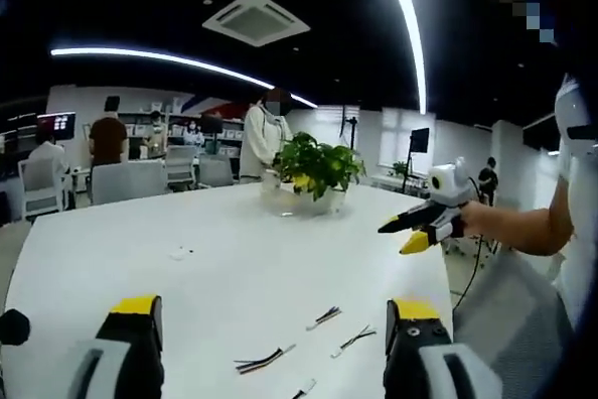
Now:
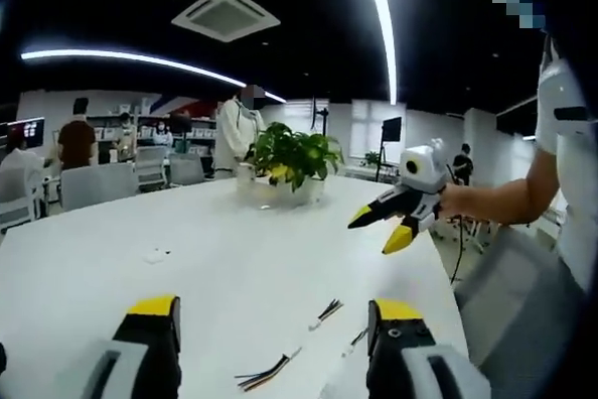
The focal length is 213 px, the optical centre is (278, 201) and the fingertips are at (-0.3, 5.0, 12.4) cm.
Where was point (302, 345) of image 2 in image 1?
[297, 342]
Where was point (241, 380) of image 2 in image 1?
[238, 364]
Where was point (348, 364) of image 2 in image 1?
[336, 364]
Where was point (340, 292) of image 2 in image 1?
[343, 300]
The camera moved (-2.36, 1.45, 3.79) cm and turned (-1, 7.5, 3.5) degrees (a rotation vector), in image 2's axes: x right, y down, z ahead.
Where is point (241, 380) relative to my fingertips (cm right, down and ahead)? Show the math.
In image 1: (238, 364)
Lens distortion: too large to triangulate
Estimated depth ≈ 16.2 cm
Right of the camera ≈ -3.9 cm
Down from the camera ≈ 18.8 cm
From the fingertips = (right, down, depth) - fingertips = (-3.9, 18.8, 16.2) - (-0.3, 5.0, 12.4) = (-3.6, 13.8, 3.8) cm
Would closing now pinch that exact spot? no
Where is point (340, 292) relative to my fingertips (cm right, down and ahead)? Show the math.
In image 1: (343, 300)
Lens distortion: too large to triangulate
Estimated depth ≈ 32.7 cm
Right of the camera ≈ 10.6 cm
Down from the camera ≈ 15.5 cm
From the fingertips = (right, down, depth) - fingertips = (10.6, 15.5, 32.7) - (-0.3, 5.0, 12.4) = (10.9, 10.5, 20.3) cm
Would closing now pinch that exact spot? no
